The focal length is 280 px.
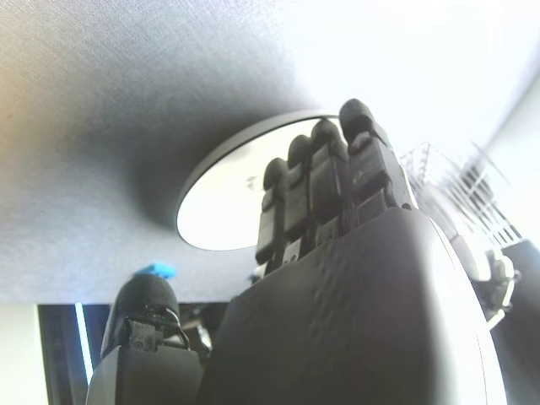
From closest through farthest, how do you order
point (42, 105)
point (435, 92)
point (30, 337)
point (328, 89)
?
point (42, 105) → point (328, 89) → point (435, 92) → point (30, 337)

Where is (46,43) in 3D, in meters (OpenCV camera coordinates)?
(-0.096, -0.069, 0.107)

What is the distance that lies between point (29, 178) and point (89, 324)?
501mm

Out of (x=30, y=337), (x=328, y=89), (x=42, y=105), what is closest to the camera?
(x=42, y=105)

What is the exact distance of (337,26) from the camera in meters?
0.16

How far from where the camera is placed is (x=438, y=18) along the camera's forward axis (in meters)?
0.19

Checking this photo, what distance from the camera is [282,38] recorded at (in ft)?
0.50

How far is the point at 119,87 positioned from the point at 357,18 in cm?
13.7

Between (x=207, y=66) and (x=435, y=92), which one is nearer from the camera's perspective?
(x=207, y=66)

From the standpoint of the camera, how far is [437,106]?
295mm

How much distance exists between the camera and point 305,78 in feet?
0.60

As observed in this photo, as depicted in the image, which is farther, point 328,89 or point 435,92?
point 435,92

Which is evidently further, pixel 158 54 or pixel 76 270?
pixel 76 270

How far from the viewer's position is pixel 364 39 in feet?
0.58

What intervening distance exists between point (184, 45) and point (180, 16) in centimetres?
1.3

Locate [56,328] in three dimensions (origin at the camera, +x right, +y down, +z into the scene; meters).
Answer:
(-0.403, 0.197, 0.473)

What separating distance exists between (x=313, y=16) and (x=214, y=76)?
0.205 ft

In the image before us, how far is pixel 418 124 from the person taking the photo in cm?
30.9

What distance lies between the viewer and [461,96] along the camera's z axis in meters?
0.30

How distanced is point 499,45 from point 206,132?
0.923ft

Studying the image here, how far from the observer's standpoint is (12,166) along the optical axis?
143mm

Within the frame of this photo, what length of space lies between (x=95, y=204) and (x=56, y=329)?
0.44 metres

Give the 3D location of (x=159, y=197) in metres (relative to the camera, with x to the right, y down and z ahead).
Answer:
(-0.102, -0.014, 0.220)
